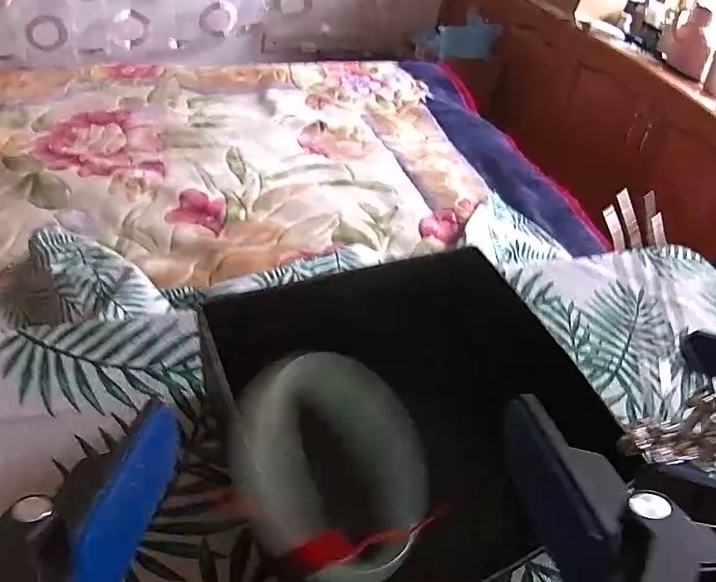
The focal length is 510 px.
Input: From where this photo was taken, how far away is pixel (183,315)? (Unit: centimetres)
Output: 24.4 centimetres.
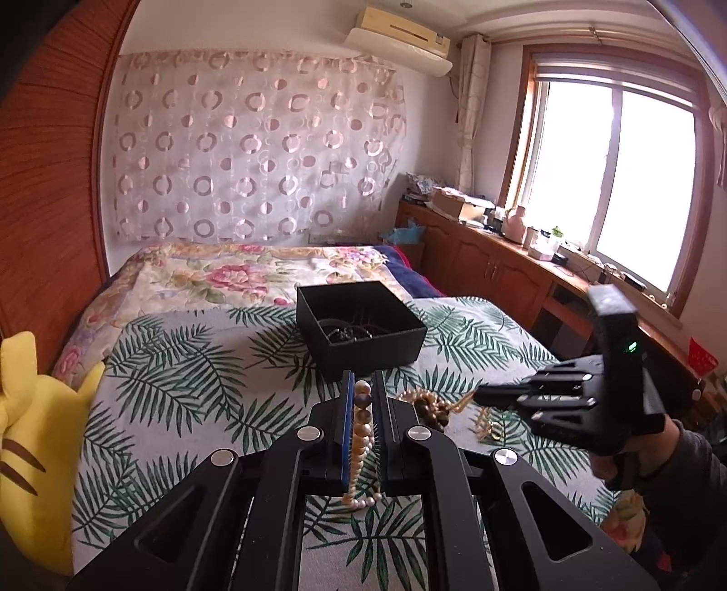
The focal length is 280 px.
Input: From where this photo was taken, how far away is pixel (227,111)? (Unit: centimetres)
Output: 139.9 centimetres.
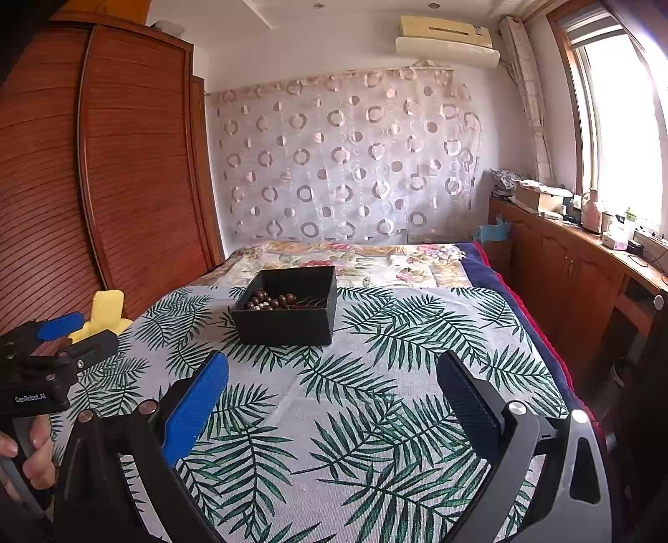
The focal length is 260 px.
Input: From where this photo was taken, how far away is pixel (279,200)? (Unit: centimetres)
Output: 215.6 centimetres.
